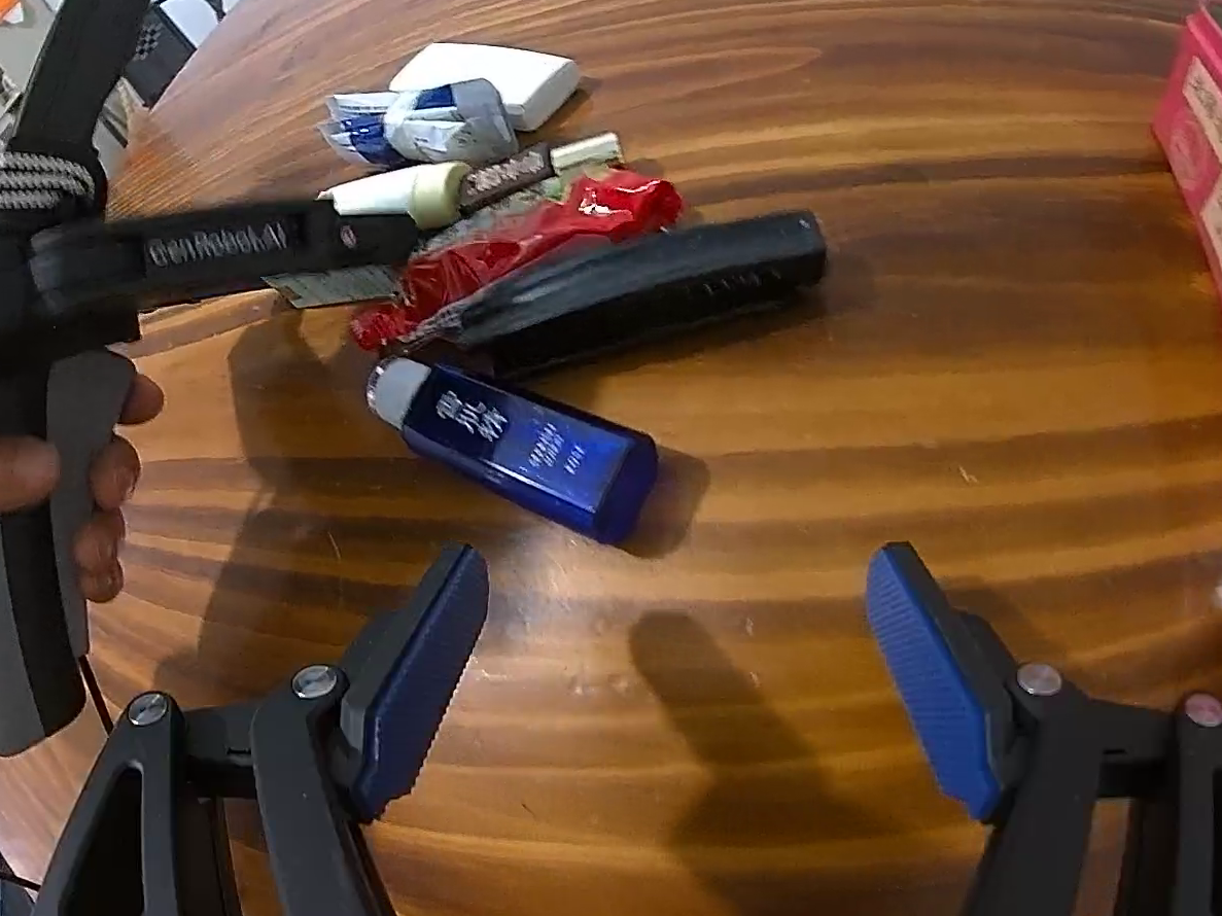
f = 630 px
- Down or up: in the picture, where is the red snack packet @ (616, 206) compared with the bottle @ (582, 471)? Format: JSON
- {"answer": "up"}
- Does the bottle span less than 1 centimeter in width? Format: JSON
- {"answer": false}
